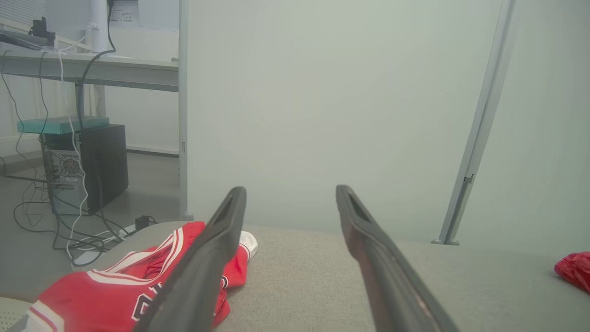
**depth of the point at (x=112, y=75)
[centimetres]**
76.7 centimeters

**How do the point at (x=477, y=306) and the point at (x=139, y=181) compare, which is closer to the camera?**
the point at (x=477, y=306)

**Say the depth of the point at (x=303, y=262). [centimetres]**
39.4 centimeters

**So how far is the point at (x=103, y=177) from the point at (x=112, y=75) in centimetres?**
76.1 centimeters

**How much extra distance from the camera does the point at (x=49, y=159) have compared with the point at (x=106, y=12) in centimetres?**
31.4 centimeters

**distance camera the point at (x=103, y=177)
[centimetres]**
126.0 centimeters

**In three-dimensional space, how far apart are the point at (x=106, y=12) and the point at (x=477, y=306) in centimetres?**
127.2 centimeters

